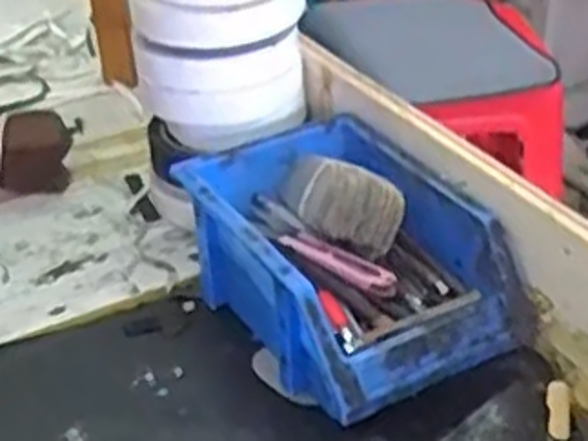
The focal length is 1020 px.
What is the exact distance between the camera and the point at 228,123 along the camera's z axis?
653 millimetres

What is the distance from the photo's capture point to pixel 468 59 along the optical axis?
1.701 meters

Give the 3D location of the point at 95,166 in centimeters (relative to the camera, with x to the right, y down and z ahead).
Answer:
(-14.4, -3.8, 75.7)

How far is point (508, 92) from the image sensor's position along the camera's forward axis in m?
1.675

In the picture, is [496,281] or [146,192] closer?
[496,281]

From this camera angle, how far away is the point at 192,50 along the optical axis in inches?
24.17

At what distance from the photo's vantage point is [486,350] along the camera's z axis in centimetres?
52.0

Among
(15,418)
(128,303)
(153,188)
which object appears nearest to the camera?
(15,418)

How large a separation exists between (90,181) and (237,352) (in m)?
0.229

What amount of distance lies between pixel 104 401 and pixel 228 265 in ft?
0.375

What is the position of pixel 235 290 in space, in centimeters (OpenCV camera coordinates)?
(-3.4, 4.2, 60.1)

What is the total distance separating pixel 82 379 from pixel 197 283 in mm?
99

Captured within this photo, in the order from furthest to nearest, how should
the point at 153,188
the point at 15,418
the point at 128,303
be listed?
the point at 153,188
the point at 128,303
the point at 15,418

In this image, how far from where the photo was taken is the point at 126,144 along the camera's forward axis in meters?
0.785

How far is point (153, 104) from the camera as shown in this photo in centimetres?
65.3

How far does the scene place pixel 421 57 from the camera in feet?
5.668

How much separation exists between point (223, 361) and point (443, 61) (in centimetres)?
123.0

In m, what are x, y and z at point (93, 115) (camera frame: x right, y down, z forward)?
(-0.160, -0.083, 0.838)

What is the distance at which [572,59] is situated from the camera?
2668 millimetres

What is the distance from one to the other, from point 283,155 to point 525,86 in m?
1.128

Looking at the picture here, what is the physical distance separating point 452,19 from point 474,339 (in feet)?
4.350

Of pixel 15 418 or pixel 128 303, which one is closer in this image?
pixel 15 418
